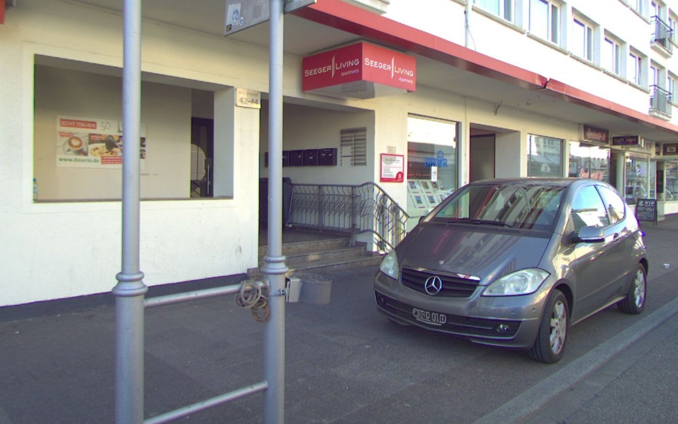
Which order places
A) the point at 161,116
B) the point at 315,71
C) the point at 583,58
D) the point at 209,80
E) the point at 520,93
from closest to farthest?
the point at 209,80, the point at 315,71, the point at 161,116, the point at 520,93, the point at 583,58

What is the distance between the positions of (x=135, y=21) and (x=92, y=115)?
598 cm

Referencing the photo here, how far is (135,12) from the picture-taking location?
2119mm

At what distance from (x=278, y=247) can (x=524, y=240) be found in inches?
172

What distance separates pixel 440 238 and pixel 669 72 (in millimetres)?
24513

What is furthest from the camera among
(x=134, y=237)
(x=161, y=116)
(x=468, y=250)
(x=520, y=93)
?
(x=520, y=93)

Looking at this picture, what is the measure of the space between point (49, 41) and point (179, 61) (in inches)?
60.0

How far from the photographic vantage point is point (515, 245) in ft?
15.4

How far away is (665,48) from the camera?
23048 millimetres

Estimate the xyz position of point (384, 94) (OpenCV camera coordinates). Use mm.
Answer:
(832, -2055, 9170)

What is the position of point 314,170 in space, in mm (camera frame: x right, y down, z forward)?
(-496, -811, 10162)

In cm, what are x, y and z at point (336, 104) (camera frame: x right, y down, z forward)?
(-5, -179, 866)

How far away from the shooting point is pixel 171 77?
20.7ft

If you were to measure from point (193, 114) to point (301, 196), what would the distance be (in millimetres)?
2847

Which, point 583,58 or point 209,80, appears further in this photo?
point 583,58

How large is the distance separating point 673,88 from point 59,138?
26128mm

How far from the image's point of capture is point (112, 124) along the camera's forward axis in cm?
757

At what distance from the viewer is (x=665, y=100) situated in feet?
79.4

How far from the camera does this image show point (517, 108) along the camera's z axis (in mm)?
13079

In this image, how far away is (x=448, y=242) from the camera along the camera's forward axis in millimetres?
4943

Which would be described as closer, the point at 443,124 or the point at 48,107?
the point at 48,107

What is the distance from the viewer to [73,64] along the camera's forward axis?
5.58 m
